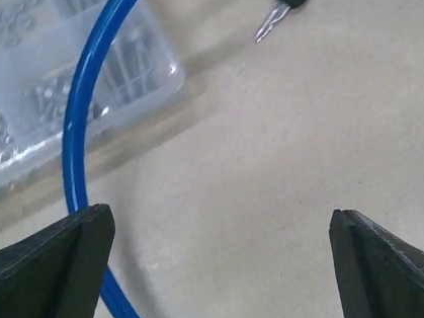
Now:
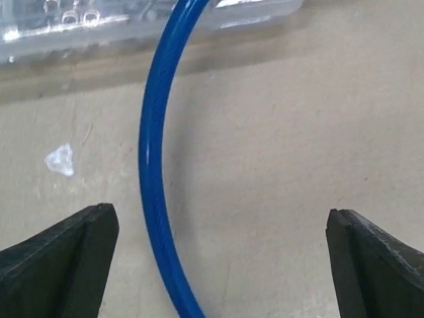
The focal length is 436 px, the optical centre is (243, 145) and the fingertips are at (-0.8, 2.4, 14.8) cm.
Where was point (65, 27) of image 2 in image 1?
[3, 165]
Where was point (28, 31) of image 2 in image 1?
out of view
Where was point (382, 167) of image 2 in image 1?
[311, 187]
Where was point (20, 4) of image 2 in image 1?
out of view
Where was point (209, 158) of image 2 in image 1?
[160, 231]
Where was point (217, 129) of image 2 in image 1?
[158, 203]
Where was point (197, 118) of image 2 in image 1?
[139, 200]
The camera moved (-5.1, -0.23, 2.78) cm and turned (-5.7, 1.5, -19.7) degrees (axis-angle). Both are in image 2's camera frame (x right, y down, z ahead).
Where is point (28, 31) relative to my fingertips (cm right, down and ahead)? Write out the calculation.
In image 1: out of view, so can't triangulate
Depth: about 20.6 cm
Right of the camera = (x - centre x) * depth / focal length = (28 - 243) * 20.6 / 436 = -10.2 cm
Down from the camera = (y - centre y) * depth / focal length = (31 - 145) * 20.6 / 436 = -5.4 cm
From the fingertips = (right, down, depth) - fingertips = (-10.2, -5.4, 20.6) - (-0.8, 2.4, 14.8) = (-9.4, -7.8, 5.8) cm
Would the fingertips close on that exact spot? no
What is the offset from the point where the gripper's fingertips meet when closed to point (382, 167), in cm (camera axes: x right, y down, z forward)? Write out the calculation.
In image 1: (311, 187)
Lens distortion: small
Corrected for the turn = (311, 187) rotated by (5.7, -1.5, 19.7) degrees = (289, 163)
Parallax in x = 289 - 382 = -93 px
Pixels from centre = 289 - 243 = 46 px
Depth = (focal length * move right - pixels from centre * move ahead) / parallax = (436 * (-5.1) - 46 * 2.78) / (-93) = (-2223.6 - 127.88) / (-93) = -2351.48 / (-93) = 25.3 cm
Right of the camera = (x - centre x) * depth / focal length = (382 - 243) * 25.3 / 436 = 8.1 cm
Down from the camera = (y - centre y) * depth / focal length = (167 - 145) * 25.3 / 436 = 1.3 cm
From the fingertips = (right, down, depth) - fingertips = (8.1, 1.3, 25.3) - (-0.8, 2.4, 14.8) = (8.9, -1.1, 10.5) cm
Would the fingertips close on that exact spot? no
